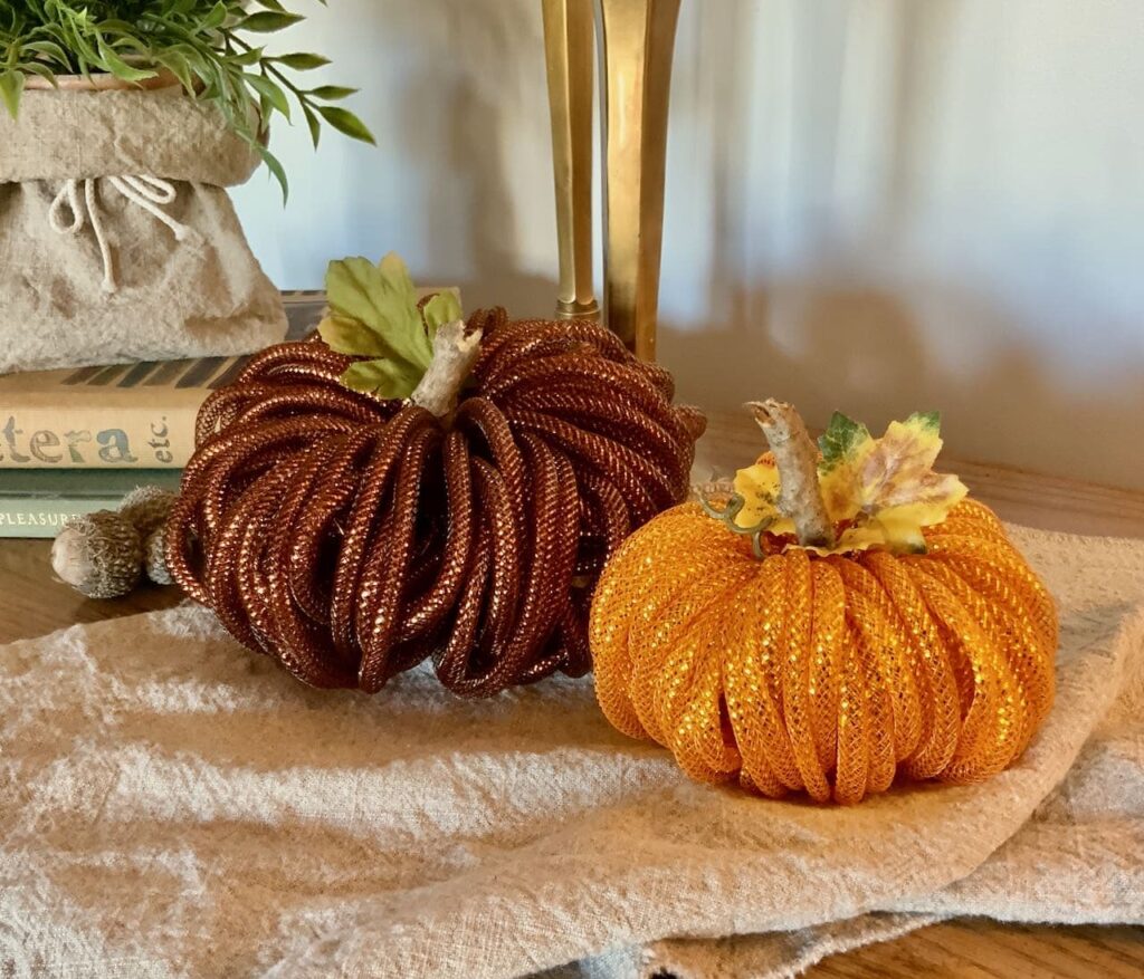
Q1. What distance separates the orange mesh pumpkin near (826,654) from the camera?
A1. 53.3 centimetres.

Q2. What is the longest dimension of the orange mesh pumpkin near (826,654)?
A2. 14.5 centimetres.

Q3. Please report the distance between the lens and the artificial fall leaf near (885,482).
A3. 55.3 centimetres.

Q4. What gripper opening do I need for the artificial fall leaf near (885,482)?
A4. 5.3 centimetres.

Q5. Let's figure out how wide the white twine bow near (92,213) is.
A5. 5.5 centimetres.

